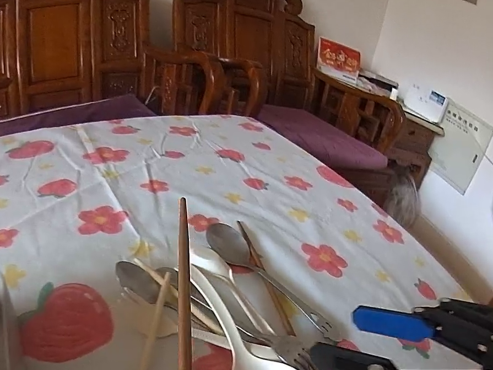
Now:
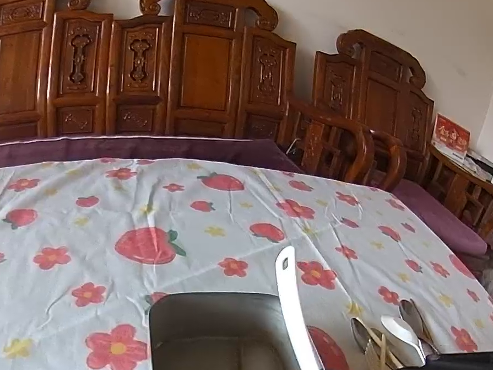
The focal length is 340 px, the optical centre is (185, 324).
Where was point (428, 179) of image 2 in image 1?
[317, 104]
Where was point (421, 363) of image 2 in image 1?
[239, 298]
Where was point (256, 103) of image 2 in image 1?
[111, 61]
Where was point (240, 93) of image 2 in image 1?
[92, 55]
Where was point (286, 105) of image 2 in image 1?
[142, 55]
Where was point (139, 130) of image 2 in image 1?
out of view
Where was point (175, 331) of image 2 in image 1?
out of view
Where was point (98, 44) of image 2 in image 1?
out of view
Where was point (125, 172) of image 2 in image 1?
out of view
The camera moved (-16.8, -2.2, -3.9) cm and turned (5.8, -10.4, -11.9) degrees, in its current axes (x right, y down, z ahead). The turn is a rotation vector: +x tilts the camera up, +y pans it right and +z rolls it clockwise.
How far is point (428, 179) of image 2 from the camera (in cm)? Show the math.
Same point in image 1: (317, 104)
Lens distortion: too large to triangulate
Estimated depth ≈ 121.9 cm
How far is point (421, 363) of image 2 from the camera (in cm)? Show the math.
Same point in image 1: (239, 298)
Lens distortion: too large to triangulate
Estimated depth ≈ 31.4 cm
